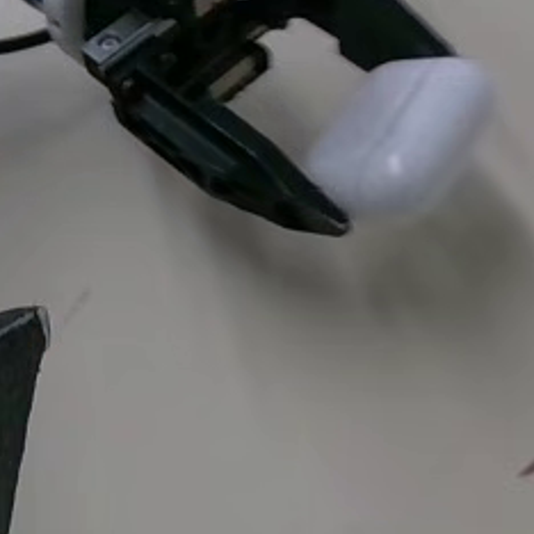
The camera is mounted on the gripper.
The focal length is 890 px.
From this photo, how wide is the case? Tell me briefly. Around 2.1 inches across.
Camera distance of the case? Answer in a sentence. Its depth is about 9.3 inches.
